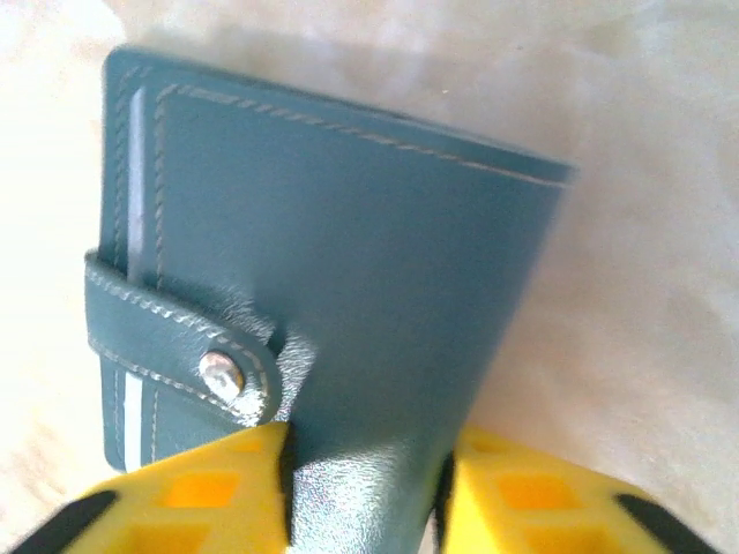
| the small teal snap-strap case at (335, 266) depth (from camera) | 7.6 cm |
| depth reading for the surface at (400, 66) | 7.5 cm |
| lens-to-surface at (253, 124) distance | 7.5 cm |
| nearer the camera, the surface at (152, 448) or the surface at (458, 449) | the surface at (458, 449) |
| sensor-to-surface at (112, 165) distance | 8.8 cm |
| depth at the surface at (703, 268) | 7.0 cm |
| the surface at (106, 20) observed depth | 9.0 cm |
